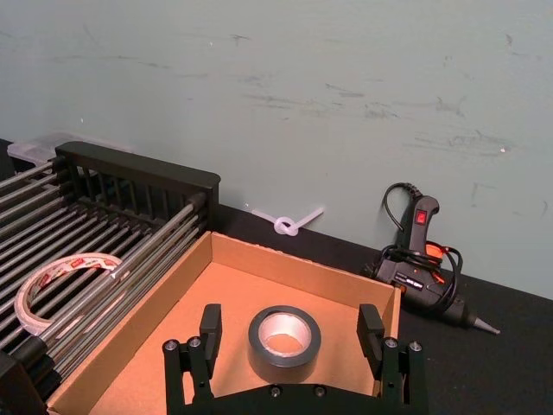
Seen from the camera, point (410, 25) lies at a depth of 29.0 cm.
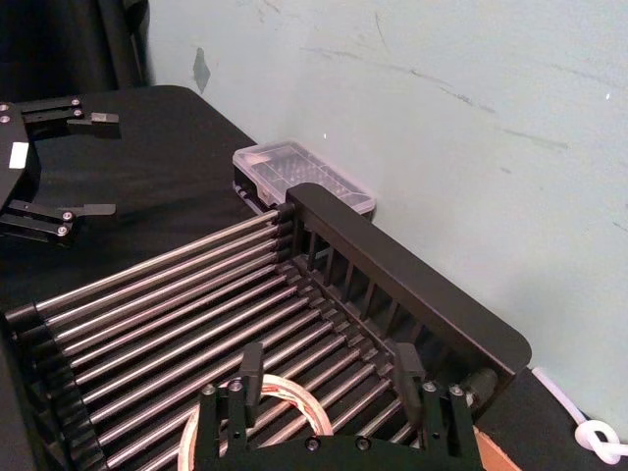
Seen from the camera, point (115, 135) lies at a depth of 28.9 cm.
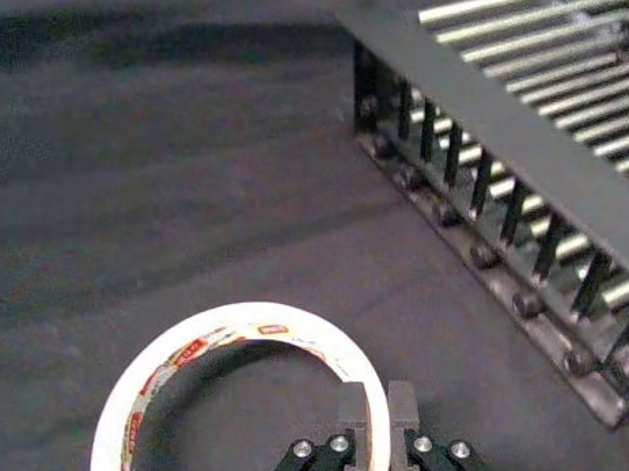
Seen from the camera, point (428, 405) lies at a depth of 21.0 cm.
